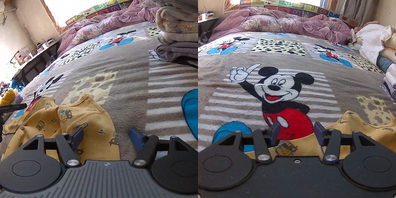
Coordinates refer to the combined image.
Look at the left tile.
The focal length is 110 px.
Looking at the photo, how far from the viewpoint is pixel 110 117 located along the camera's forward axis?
0.600 feet

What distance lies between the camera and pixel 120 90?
227mm

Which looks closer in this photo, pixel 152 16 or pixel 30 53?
pixel 152 16

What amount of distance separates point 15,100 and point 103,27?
3.642 feet

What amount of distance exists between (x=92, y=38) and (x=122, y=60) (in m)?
0.961

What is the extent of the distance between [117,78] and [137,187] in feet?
0.807

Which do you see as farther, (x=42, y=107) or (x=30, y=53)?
(x=30, y=53)

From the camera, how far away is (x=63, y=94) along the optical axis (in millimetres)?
335

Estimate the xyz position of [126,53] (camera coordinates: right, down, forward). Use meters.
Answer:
(0.092, -0.155, 0.358)

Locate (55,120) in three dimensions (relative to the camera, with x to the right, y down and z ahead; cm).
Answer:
(-9.7, 4.7, 23.4)

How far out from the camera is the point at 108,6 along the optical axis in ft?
3.797

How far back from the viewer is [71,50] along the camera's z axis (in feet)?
3.698

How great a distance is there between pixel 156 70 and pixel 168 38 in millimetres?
88

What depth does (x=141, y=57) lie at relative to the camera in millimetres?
296

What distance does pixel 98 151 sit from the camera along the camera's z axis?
0.444ft

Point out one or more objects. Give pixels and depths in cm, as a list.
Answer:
- cluttered desk (31, 60): 138.8 cm
- blanket (123, 75): 26.2 cm
- yellow garment (80, 122): 16.6 cm

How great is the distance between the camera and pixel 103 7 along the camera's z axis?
118.2cm

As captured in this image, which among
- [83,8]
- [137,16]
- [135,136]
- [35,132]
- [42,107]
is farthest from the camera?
[83,8]
